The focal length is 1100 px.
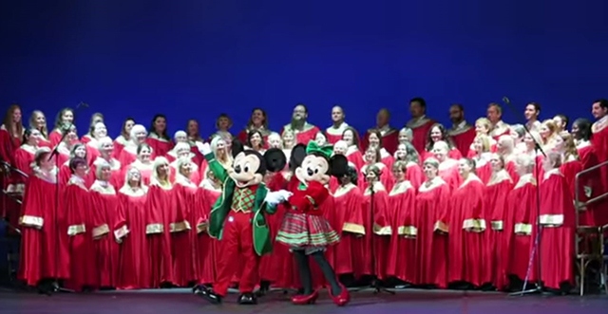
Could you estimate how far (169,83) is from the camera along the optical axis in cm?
1407

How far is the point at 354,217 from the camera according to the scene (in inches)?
432

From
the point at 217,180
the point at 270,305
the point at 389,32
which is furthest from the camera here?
the point at 389,32

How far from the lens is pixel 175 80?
1407 centimetres

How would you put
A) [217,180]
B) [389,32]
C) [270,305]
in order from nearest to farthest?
[270,305] → [217,180] → [389,32]

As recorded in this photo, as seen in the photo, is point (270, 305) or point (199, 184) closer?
point (270, 305)

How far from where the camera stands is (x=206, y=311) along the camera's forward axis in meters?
9.08

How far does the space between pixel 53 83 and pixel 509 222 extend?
6375 mm

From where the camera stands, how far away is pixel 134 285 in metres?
11.1

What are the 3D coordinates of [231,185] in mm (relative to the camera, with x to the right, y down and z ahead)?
(-645, 253, 9742)

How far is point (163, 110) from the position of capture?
1405cm

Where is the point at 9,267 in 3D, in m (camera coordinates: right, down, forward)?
(-3.12, 1.17, 11.62)

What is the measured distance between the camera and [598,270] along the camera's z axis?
35.7 ft

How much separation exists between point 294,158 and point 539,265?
8.23ft

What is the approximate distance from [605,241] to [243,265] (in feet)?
12.4

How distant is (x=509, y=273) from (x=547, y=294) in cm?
51

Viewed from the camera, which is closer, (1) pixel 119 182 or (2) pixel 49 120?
(1) pixel 119 182

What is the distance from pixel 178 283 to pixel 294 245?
2123 millimetres

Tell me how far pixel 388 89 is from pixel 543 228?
3887mm

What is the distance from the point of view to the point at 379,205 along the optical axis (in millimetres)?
11094

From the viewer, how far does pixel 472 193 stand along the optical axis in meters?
10.8

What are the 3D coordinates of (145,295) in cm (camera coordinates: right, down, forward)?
(-152, 133, 1052)

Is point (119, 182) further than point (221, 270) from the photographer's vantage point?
Yes
